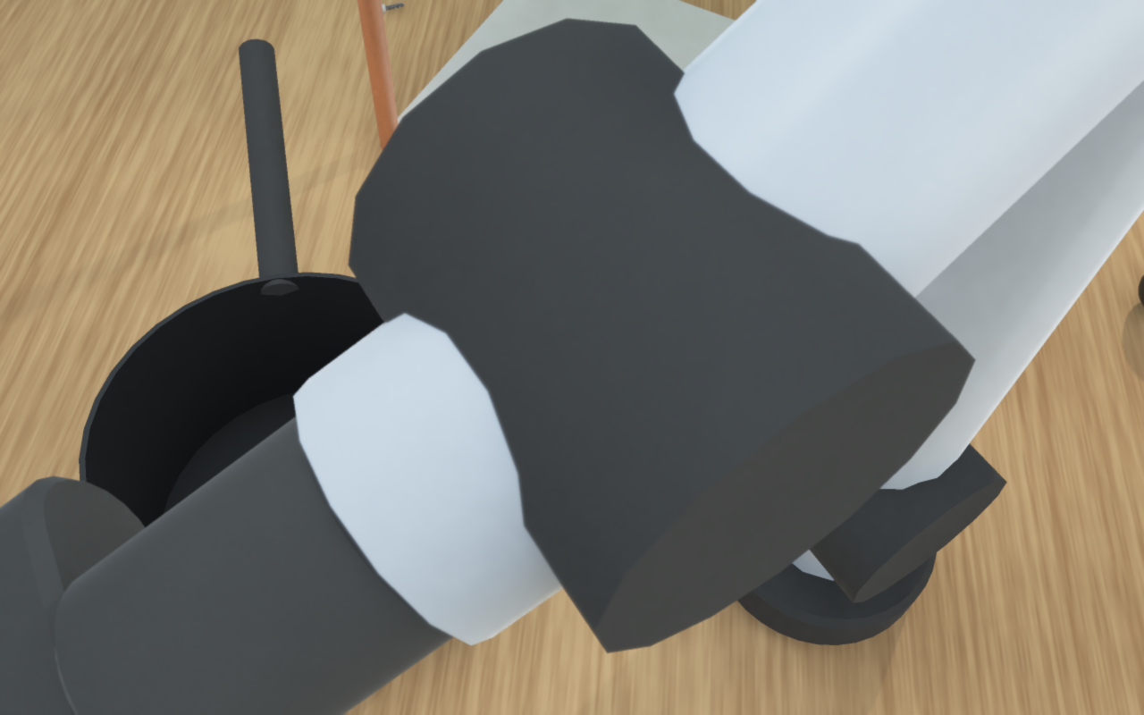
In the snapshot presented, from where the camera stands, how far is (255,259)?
72.9 cm

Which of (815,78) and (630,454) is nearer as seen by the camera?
(630,454)

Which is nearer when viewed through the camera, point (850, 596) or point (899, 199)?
point (899, 199)

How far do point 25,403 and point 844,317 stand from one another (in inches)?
24.37

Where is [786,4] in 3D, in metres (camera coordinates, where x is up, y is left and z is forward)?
(0.074, -0.045, 0.217)

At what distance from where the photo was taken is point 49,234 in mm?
735

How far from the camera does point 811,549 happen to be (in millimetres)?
528

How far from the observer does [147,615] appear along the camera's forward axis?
0.720ft

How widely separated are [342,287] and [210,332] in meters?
0.079

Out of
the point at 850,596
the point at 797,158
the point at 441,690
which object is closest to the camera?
the point at 797,158

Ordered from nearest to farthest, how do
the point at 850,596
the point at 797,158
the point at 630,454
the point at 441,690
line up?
1. the point at 630,454
2. the point at 797,158
3. the point at 850,596
4. the point at 441,690

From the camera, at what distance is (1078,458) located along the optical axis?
2.179 ft

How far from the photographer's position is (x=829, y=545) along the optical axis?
50.6cm

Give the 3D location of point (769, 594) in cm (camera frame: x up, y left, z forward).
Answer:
(-13.0, -10.8, 56.9)

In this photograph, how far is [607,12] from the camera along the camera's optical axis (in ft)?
2.844

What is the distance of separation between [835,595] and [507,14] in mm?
544

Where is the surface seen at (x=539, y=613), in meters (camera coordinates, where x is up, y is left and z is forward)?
(-0.147, 0.019, 0.594)

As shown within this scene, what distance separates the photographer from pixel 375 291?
0.235 meters

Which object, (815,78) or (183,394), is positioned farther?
(183,394)

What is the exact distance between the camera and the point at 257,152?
2.000ft

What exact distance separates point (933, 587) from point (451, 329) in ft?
1.601

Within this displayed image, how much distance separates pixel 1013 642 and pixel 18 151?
763 mm

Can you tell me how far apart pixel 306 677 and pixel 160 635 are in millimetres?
32
